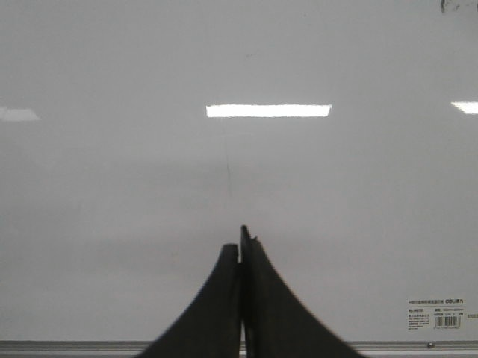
What lateral offset do the fingertips have to make up to be aligned with the board at (113, 187)? Tell me briefly.
Roughly 0.112 meters to the left for the board at (113, 187).
What lateral offset do the fingertips have to make up to be aligned with the small printed sticker at (437, 314)? Reply in plain English.
Roughly 0.176 meters to the right for the small printed sticker at (437, 314).
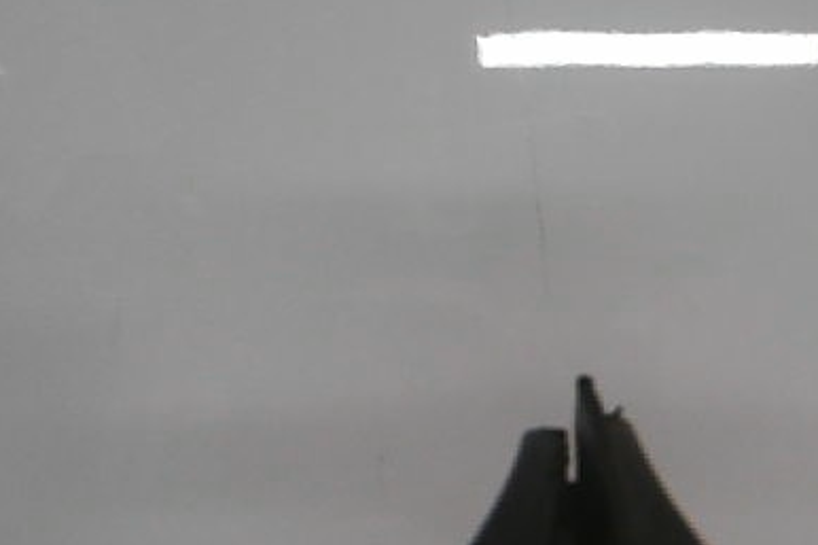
What lateral offset do the fingertips have to make up to be aligned with the whiteboard at (208, 264)? Tell me briefly.
Roughly 0.113 meters to the left for the whiteboard at (208, 264).
